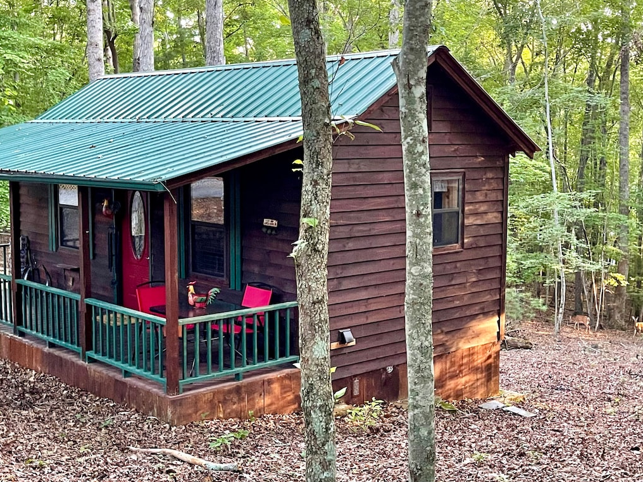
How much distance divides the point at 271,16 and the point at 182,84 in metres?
14.9

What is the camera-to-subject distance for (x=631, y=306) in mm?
25907

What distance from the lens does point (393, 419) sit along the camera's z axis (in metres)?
9.11

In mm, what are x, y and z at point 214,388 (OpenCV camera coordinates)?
(-1168, 1618, 7992)

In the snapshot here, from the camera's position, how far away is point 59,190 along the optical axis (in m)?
12.1

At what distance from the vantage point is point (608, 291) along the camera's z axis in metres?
26.5

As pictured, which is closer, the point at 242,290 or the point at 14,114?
the point at 242,290

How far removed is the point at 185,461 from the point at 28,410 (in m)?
2.58

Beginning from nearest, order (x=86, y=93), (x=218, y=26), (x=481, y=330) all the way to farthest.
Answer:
1. (x=481, y=330)
2. (x=86, y=93)
3. (x=218, y=26)

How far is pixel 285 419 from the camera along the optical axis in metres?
8.42

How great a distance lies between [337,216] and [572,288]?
70.2 feet

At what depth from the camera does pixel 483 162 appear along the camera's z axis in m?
10.6

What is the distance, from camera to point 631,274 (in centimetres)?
2631

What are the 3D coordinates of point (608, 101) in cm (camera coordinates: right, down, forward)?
(888, -432, 2283)

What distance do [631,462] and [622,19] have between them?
20.1 meters

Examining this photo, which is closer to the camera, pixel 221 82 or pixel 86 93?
pixel 221 82

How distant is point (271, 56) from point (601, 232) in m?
13.7

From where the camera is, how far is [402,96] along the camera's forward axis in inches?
193

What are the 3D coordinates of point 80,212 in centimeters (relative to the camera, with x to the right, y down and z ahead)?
(-287, -34, 865)

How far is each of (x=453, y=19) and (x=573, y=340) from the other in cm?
1115

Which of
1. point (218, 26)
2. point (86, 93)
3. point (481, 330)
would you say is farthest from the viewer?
point (218, 26)

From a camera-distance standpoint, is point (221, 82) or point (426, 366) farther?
point (221, 82)

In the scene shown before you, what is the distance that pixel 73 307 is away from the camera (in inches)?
364
